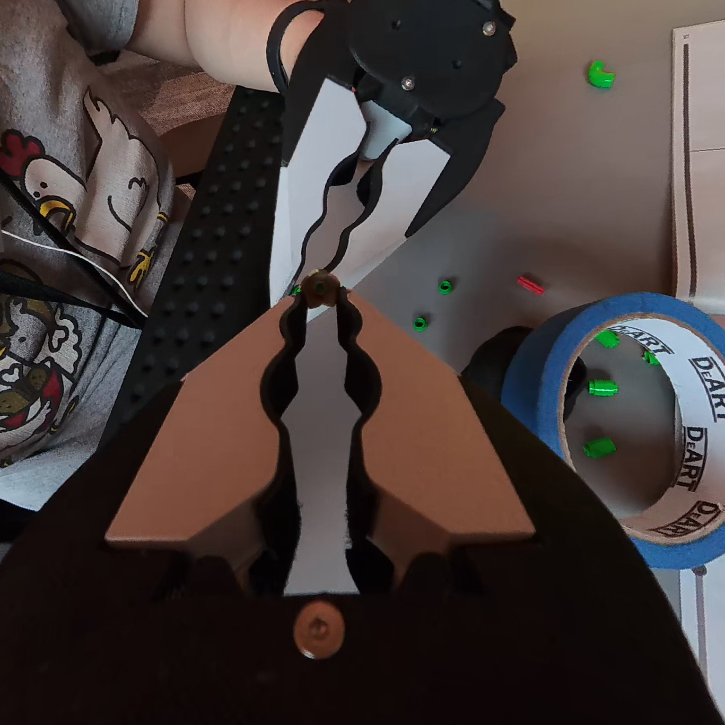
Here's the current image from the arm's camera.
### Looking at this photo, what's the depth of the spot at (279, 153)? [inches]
It's 12.6 inches away.

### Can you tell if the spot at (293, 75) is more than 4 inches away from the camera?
yes

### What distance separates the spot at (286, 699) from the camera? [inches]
Looks like 1.9 inches.

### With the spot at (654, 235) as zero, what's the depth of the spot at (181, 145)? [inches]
About 12.2 inches further away.

